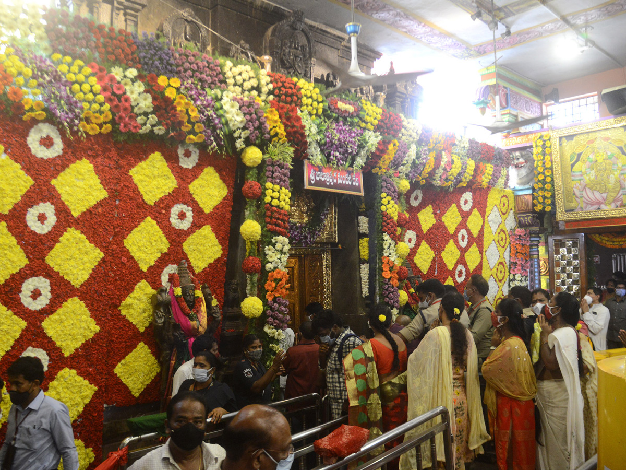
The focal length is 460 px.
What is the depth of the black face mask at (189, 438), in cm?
238.1
